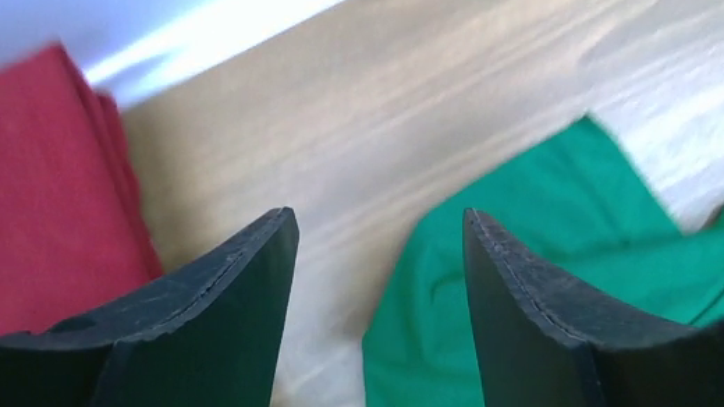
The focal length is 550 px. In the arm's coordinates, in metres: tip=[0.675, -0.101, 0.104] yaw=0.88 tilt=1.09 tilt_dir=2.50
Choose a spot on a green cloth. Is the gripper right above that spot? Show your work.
Green cloth: at (570, 197)
Where the gripper would land: (401, 236)
Offset right in the picture ~ 0.067 m
Offset up in the picture ~ 0.014 m
Picture right, in the arm's axes = (cos(yaw), sin(yaw)) = (cos(0.88), sin(0.88)) = (0.637, 0.771)
Picture up, in the arm's axes = (-sin(yaw), cos(yaw)) = (-0.771, 0.637)
Move = offset right * picture right + offset up * picture up = 0.067 * (0.637, 0.771) + 0.014 * (-0.771, 0.637) = (0.032, 0.061) m
New position = tip + move = (0.675, -0.101) + (0.032, 0.061) = (0.707, -0.040) m
Distance to move = sqrt(0.032**2 + 0.061**2) = 0.069 m
Lined up (within 0.02 m)? 0.069 >= 0.02, so no
